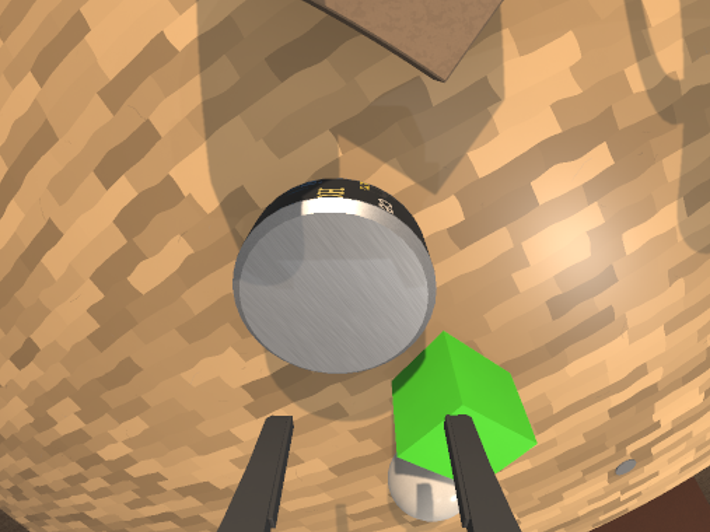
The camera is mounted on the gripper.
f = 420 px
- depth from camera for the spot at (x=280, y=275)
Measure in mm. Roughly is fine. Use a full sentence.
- The camera is separated from the spot at (x=280, y=275) by 165 mm.
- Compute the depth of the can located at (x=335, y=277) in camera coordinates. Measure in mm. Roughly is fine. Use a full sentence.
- In camera coordinates, the can located at (x=335, y=277) has a depth of 165 mm.
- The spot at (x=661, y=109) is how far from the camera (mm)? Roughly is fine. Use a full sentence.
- The spot at (x=661, y=109) sits 160 mm from the camera.
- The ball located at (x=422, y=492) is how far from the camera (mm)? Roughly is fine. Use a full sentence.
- The image puts the ball located at (x=422, y=492) at a depth of 211 mm.
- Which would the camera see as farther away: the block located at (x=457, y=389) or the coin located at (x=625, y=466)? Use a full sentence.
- Of the block located at (x=457, y=389) and the coin located at (x=625, y=466), the camera is farther from the coin.
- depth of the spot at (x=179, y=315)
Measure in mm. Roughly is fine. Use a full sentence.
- The depth at the spot at (x=179, y=315) is 218 mm.
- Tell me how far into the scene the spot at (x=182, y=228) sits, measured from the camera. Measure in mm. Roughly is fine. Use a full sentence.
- Along the camera's viewing axis, the spot at (x=182, y=228) is 194 mm out.
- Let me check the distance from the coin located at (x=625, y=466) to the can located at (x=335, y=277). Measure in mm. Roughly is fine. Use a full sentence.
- The estimated distance from the can located at (x=335, y=277) to the coin located at (x=625, y=466) is 319 mm.
